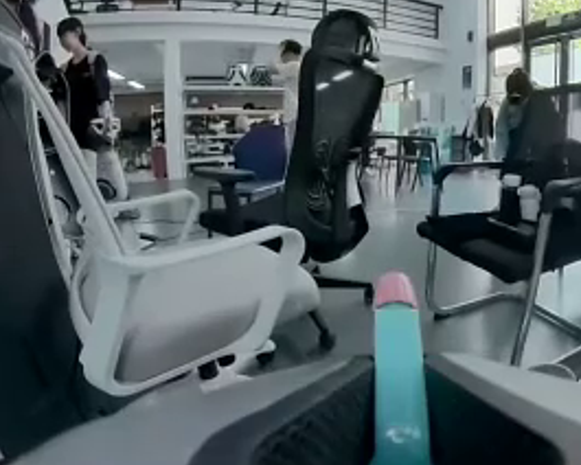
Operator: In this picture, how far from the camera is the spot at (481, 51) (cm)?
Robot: 313.7 cm
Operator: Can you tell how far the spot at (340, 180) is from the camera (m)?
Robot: 1.017 m
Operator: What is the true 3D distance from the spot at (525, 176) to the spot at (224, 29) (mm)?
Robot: 3561 mm
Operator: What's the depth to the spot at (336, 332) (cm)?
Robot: 119.2 cm
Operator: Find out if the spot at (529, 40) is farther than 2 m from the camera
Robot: Yes
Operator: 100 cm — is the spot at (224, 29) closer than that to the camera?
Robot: No
